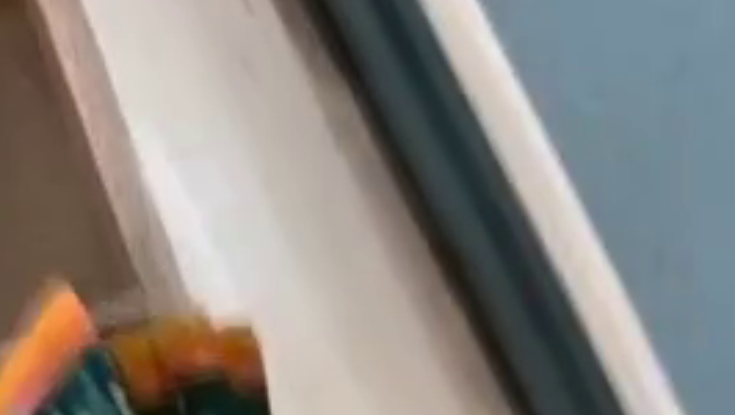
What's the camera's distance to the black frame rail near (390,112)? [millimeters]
Relative to the camera, the black frame rail near (390,112) sits at a depth of 234 mm.
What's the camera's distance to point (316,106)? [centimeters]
Point (316,106) appears at a camera distance of 24.0 cm.
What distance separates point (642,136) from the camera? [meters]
The camera sees point (642,136) at a depth of 1.262 m.
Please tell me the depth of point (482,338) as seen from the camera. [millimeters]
Point (482,338) lies at roughly 243 mm from the camera.
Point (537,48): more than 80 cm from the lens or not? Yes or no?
yes
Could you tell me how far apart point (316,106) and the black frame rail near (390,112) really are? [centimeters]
The actual distance between point (316,106) and the black frame rail near (390,112) is close to 2.0 cm.
